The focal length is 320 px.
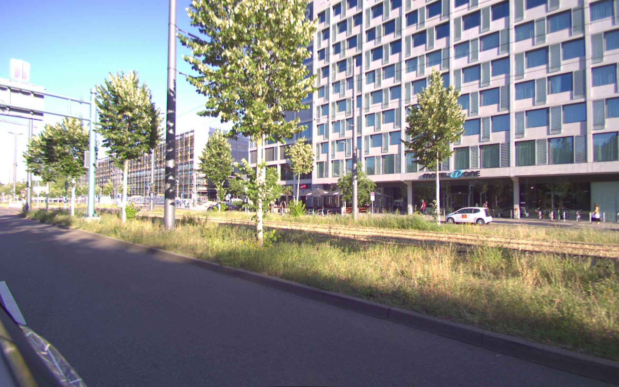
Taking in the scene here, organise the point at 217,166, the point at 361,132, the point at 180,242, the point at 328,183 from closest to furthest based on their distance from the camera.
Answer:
1. the point at 180,242
2. the point at 217,166
3. the point at 361,132
4. the point at 328,183

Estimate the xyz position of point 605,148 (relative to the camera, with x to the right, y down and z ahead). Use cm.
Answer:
(2550, -360, 2724)

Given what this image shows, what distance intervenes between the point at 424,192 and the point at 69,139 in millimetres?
42147

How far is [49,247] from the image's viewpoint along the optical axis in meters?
9.92

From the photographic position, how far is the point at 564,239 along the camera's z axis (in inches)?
445

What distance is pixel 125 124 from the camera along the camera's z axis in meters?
14.3

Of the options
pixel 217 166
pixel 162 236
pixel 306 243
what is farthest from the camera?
pixel 217 166

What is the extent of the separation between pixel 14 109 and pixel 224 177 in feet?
50.9

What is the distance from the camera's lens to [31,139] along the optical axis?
27.9 metres

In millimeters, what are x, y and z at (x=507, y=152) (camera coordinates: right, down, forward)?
(20023, -3833, 31792)

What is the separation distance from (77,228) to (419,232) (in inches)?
601

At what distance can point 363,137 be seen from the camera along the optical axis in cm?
4329

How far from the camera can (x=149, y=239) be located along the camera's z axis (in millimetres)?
9730

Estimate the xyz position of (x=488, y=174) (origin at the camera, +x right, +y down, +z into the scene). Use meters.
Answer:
(18.70, -1.77, 32.78)

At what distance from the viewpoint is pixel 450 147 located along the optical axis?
50.5 feet

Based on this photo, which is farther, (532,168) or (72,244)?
(532,168)

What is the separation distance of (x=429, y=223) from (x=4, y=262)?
14.9m

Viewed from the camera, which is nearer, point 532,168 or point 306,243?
point 306,243

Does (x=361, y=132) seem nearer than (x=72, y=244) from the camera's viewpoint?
No

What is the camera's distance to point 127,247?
9665 mm

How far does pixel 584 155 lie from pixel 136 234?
3461 centimetres

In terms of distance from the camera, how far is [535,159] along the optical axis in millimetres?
30302

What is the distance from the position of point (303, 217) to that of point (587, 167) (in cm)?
2573
